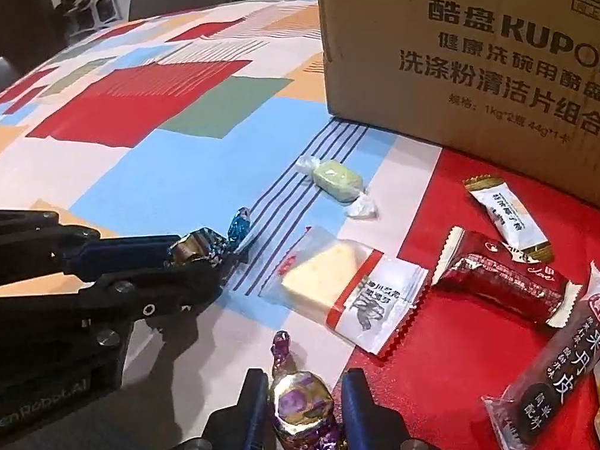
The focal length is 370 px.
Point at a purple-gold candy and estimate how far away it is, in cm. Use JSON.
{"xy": [307, 427], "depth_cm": 10.8}
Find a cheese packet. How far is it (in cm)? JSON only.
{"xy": [359, 291], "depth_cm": 14.2}
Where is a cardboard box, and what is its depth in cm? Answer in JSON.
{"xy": [524, 45], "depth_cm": 12.5}
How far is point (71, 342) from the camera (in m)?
0.086
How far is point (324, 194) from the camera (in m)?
0.190
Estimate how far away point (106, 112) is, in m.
0.311
